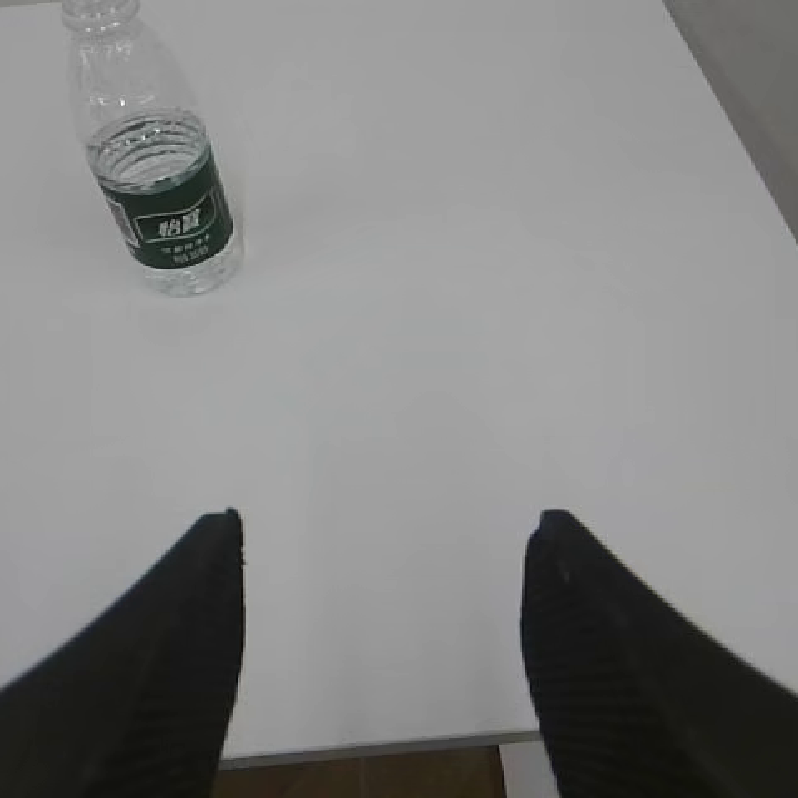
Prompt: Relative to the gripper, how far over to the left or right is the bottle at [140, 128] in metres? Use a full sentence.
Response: The horizontal offset in the image from the tool tip to the bottle at [140, 128] is 0.109 metres left.

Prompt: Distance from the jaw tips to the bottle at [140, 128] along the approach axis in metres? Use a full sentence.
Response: The approach-axis offset between the TCP and the bottle at [140, 128] is 0.314 metres.

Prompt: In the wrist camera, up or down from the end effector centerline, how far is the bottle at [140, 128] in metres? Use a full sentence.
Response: On the wrist cam picture, the bottle at [140, 128] is away from where the fingers aim, vertically, by 0.015 metres up.

